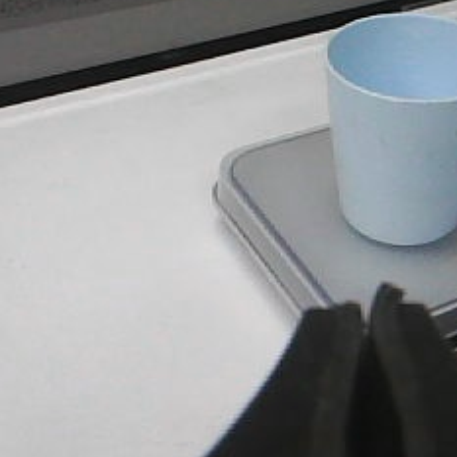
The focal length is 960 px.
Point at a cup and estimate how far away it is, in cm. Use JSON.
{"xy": [410, 77], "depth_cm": 44.4}
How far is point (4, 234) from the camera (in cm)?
48.1
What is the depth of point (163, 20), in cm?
61.8
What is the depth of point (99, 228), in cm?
48.9
